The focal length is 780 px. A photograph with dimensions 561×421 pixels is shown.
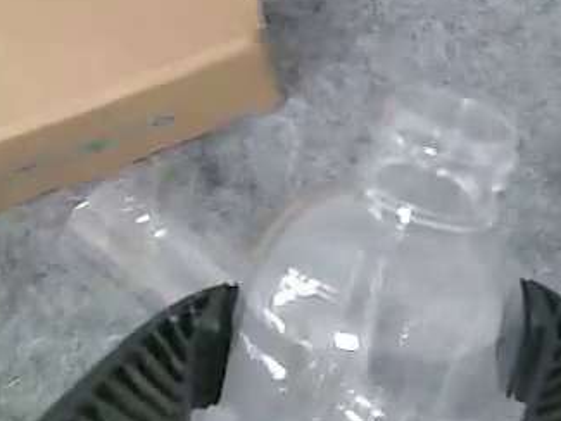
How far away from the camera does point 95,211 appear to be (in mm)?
283

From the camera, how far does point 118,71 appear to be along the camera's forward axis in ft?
0.947

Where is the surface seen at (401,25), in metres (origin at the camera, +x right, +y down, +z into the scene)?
(0.042, -0.064, 0.267)

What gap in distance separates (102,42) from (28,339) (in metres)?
0.109

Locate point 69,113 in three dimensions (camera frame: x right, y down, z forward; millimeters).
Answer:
(-61, -29, 233)

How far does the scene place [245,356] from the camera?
12.6 centimetres

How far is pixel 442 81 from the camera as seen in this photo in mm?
261

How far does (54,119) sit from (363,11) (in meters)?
0.110

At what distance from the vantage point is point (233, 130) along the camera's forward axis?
0.899 feet

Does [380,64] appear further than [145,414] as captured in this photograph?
Yes

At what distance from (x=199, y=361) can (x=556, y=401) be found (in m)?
0.052

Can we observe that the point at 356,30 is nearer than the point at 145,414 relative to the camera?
No

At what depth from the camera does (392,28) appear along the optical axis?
10.51 inches

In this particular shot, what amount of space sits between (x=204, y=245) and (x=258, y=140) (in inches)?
1.60

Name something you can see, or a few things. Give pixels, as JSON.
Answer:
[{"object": "open-necked bottle", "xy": [384, 268]}]

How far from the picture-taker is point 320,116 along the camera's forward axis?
26.8 centimetres

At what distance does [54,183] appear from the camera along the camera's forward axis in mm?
280
